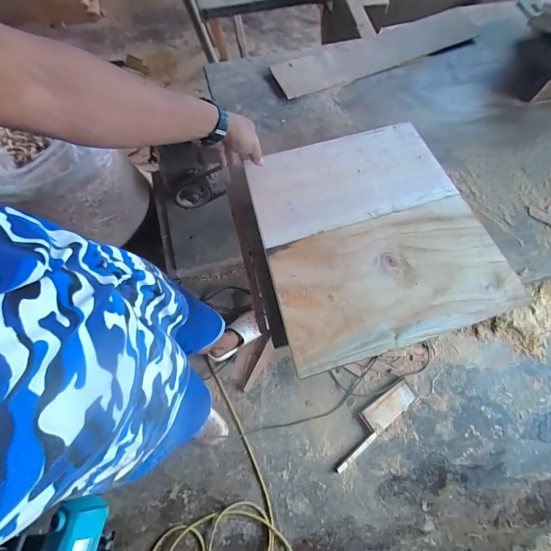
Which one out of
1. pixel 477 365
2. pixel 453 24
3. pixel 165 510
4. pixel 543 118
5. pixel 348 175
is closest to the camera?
pixel 348 175

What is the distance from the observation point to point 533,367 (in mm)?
1381

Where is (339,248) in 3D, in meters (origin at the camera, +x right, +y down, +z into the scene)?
(0.120, -0.051, 0.615)

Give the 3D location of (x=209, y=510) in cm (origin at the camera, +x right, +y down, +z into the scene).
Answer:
(-23.5, 83.5, 116.1)

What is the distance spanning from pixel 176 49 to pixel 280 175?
77.71 inches

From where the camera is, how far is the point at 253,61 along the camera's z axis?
2.662 ft

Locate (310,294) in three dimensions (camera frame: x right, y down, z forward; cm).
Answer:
(6.4, 3.4, 58.9)

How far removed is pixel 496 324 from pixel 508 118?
3.107ft

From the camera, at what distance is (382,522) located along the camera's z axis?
46.12 inches

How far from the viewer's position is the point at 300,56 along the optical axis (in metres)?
0.831

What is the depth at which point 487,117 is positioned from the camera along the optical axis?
78.4 cm

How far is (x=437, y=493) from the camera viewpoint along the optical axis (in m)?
1.208

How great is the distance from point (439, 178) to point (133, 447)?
0.732 metres

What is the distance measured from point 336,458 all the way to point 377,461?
0.156 m

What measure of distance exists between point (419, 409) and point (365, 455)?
287 mm

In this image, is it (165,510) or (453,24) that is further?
(165,510)

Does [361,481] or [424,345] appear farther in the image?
[424,345]

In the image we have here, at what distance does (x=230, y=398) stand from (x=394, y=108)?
1.120 m

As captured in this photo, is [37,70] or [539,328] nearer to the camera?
[37,70]

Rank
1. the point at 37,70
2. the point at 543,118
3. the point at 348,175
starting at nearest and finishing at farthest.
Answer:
the point at 37,70
the point at 348,175
the point at 543,118

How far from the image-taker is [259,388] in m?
1.315

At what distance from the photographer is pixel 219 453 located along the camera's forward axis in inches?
48.12

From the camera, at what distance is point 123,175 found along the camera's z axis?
47.85 inches
